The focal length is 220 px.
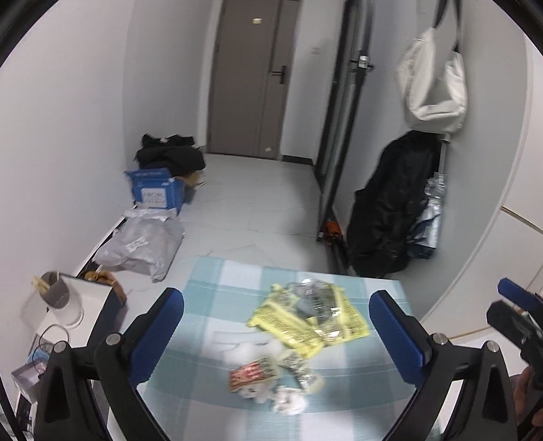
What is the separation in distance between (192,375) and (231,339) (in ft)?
0.261

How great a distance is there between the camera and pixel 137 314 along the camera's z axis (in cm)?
67.5

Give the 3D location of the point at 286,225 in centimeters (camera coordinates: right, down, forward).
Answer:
(9.1, 2.9, 132.6)

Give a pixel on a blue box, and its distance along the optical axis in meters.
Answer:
[155, 191], 1.130 meters

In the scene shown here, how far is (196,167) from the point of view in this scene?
1312 millimetres

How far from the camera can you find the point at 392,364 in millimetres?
258

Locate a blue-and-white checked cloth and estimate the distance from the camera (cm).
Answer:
(217, 283), 37.0 cm

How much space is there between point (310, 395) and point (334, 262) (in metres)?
0.880

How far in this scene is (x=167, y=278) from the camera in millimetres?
857

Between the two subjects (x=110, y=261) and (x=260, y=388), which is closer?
(x=260, y=388)

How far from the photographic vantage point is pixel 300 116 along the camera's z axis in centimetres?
217.3

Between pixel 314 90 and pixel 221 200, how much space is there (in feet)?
5.024

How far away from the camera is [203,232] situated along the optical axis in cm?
116.8

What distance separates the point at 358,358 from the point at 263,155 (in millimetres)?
2372

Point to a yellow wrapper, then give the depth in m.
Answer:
[311, 320], 0.291 m

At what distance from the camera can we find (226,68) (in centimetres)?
190.5

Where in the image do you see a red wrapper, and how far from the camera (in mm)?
(253, 373), 229 mm

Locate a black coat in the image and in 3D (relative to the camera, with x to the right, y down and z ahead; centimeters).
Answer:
(387, 215), at (28.9, -1.5, 50.3)

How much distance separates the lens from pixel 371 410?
0.650 feet

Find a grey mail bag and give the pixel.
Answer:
(141, 244)

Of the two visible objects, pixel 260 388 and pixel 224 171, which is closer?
pixel 260 388

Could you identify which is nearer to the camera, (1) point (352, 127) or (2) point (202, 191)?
(1) point (352, 127)

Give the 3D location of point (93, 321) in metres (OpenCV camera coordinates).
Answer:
(-0.580, 0.318, 0.489)
